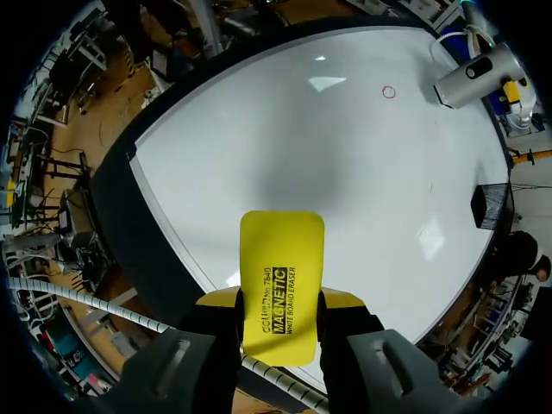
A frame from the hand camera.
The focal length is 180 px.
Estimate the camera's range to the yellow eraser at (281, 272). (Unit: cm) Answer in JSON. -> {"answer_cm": 9.1}
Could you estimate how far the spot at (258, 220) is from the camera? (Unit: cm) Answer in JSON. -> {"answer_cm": 9.4}
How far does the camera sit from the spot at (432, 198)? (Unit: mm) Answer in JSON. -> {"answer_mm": 207}
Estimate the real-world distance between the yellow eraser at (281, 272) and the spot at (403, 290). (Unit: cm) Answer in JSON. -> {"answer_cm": 23.7}
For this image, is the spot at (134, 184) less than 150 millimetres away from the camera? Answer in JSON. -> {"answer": false}
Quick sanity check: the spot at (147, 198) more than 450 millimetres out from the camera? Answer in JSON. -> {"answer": false}
